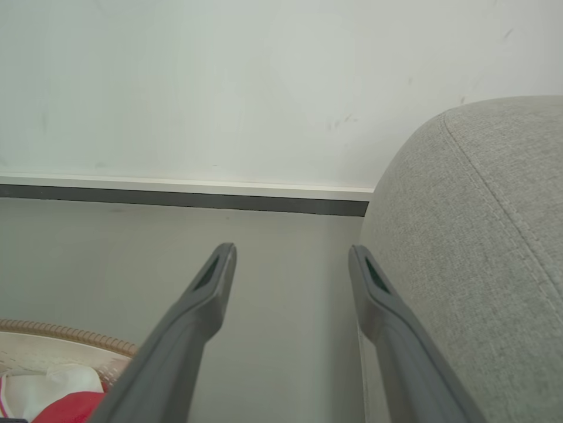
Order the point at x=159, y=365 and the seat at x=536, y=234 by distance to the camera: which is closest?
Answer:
the point at x=159, y=365
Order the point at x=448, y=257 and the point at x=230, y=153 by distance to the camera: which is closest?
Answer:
the point at x=448, y=257
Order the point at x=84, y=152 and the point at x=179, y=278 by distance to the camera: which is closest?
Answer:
the point at x=179, y=278
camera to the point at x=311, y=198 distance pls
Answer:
616 mm
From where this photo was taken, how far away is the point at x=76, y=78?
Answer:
510 mm
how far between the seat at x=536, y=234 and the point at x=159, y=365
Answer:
161 mm
